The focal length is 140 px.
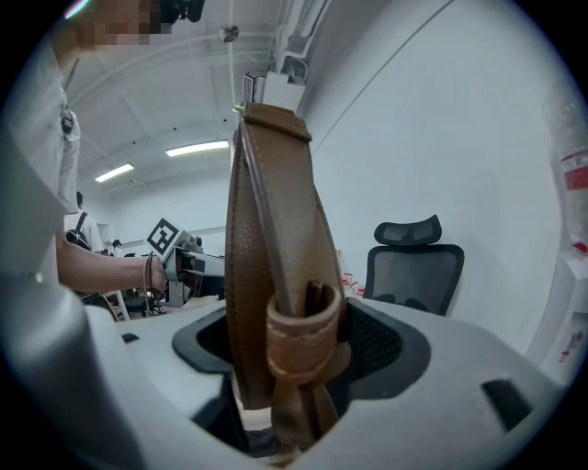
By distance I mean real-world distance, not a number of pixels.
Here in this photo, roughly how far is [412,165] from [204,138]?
3.458 m

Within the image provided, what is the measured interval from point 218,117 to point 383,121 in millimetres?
2744

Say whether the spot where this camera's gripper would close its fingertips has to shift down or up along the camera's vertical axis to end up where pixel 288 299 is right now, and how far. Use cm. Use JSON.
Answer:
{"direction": "up", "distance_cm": 1.8}

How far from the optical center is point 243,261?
69 millimetres

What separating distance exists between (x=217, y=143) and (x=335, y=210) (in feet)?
7.601

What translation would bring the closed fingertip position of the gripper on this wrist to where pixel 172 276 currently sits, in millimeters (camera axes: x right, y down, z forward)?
(-203, 25, 79)

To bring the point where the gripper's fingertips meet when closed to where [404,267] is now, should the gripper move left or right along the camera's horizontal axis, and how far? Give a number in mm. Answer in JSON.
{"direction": "right", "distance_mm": 585}

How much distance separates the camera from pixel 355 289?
3.578 ft

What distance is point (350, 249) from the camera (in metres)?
1.397

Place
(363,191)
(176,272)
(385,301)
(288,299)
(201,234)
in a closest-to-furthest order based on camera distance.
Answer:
(288,299), (176,272), (385,301), (363,191), (201,234)

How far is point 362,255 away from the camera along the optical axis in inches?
48.34

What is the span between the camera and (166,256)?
18.3 cm

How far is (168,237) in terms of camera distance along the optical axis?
0.195 metres

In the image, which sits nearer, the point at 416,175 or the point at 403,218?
the point at 416,175

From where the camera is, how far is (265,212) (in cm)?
7.3

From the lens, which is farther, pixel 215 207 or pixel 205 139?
pixel 215 207

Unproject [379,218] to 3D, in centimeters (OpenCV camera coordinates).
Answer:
(66.4, -10.4, 98.4)

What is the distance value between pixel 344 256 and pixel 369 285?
784 mm

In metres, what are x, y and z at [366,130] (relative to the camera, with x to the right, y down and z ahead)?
(0.580, -0.822, 0.912)

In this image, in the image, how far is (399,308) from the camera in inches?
2.73

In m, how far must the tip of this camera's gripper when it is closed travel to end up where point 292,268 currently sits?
0.049

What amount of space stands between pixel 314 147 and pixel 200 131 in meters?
2.330

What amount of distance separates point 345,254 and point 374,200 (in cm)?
70.3

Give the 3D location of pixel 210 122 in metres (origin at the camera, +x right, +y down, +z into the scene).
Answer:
(-1.610, -2.086, 2.002)

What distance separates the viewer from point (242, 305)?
6.6cm

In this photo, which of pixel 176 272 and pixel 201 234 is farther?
pixel 201 234

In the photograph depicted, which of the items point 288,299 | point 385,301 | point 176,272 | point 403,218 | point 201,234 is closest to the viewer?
point 288,299
